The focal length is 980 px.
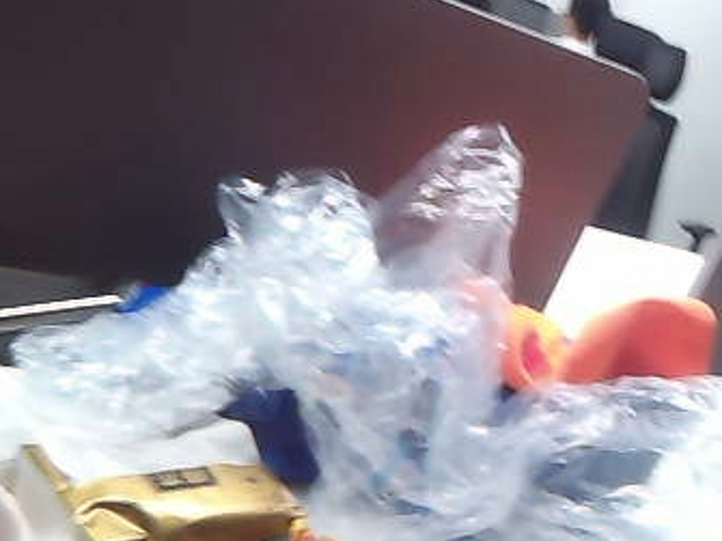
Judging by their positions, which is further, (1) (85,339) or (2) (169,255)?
(2) (169,255)

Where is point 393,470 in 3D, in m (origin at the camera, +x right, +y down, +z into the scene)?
(0.020, 0.123, 0.595)

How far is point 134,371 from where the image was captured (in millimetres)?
556

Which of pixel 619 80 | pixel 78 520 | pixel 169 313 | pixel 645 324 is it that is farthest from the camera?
pixel 619 80

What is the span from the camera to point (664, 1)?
16.083 feet

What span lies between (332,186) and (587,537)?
29.8 centimetres

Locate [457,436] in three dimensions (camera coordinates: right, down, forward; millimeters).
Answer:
(60, 103, 600)

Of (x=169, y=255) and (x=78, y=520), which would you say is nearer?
(x=78, y=520)

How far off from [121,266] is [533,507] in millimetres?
370

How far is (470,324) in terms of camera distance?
0.602 m

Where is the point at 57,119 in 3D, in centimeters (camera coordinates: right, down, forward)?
(-21.3, -10.6, 70.6)

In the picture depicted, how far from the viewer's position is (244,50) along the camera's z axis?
731mm

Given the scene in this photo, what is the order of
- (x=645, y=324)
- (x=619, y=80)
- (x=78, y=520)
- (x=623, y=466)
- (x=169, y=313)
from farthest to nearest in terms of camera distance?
(x=619, y=80) > (x=645, y=324) > (x=623, y=466) > (x=169, y=313) > (x=78, y=520)

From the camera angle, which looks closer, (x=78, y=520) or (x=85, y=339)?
(x=78, y=520)

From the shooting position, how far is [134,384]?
55.7 cm

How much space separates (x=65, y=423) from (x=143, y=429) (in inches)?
1.90

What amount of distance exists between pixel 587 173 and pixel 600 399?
0.367 meters

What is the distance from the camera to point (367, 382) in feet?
1.896

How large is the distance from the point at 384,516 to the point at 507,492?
0.081 metres

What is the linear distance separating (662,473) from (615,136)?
0.371 meters

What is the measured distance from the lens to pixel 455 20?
2.581 ft

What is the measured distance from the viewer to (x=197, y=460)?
1.870 feet

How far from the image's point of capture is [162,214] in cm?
77.5
